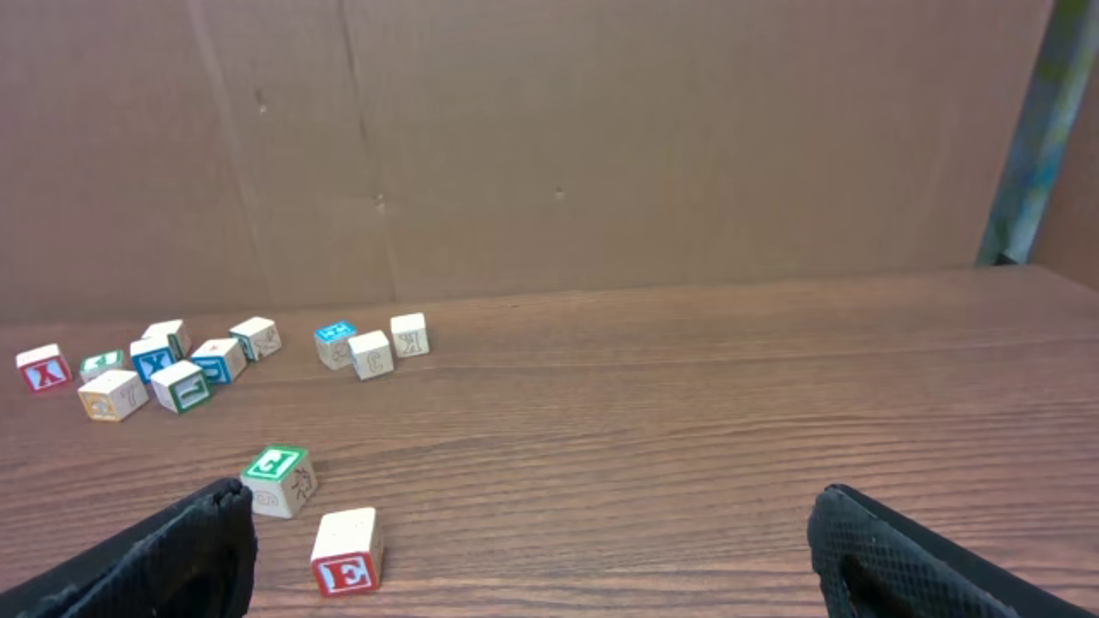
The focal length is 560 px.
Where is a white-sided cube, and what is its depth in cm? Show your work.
Position in the image: (112, 395)
Edge pixels: (87, 413), (139, 378)
Size in the image = √((139 - 87)² + (413 - 378)²) = 63 px
Real size ≈ 4.9 cm
Depth = focal length × real size / size in the image = 560 × 4.9 / 63 = 43.6 cm
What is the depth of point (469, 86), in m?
0.542
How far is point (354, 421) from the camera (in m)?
0.436
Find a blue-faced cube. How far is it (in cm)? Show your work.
Position in the image: (333, 335)
Edge pixels: (332, 325), (343, 366)
Size in the image = √((343 - 332)² + (366 - 325)²) = 42 px
Real size ≈ 3.9 cm
Depth = focal length × real size / size in the image = 560 × 3.9 / 42 = 52.0 cm
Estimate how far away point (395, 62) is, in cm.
53.2
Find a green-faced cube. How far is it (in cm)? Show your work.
Position in the image: (280, 479)
Edge pixels: (256, 457), (302, 503)
Size in the image = √((302 - 256)² + (503 - 457)²) = 65 px
Real size ≈ 4.1 cm
Depth = focal length × real size / size in the image = 560 × 4.1 / 65 = 35.3 cm
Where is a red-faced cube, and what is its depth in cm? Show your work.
Position in the image: (349, 548)
Edge pixels: (310, 557), (384, 548)
Size in the image = √((384 - 310)² + (557 - 548)²) = 75 px
Real size ≈ 3.8 cm
Depth = focal length × real size / size in the image = 560 × 3.8 / 75 = 28.4 cm
